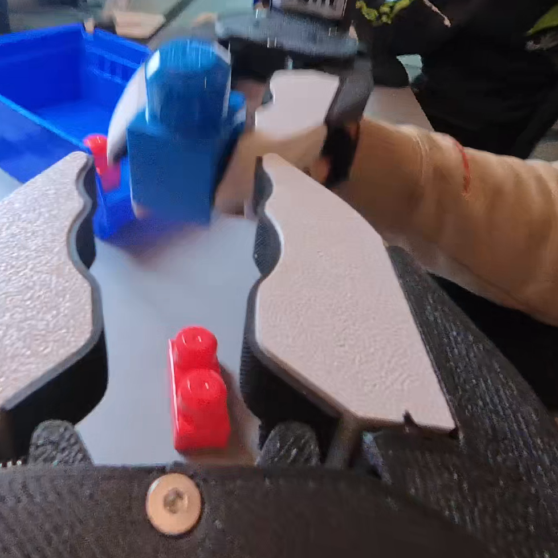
### Which lies at the greater depth: point (x=12, y=415) or the red two-stud block at (x=198, y=395)?
red two-stud block at (x=198, y=395)

### depth of point (x=460, y=199)
I need it in centimetres.
32.6

### From the camera, how far is point (x=529, y=225)? I need it in centimetres.
34.2

### From this vantage point, how far off is point (x=446, y=104)? I need it in centimetres.
96.5

### what is distance between point (x=529, y=225) and the red two-stud block at (x=198, y=395)
I need it in centimetres.
23.9

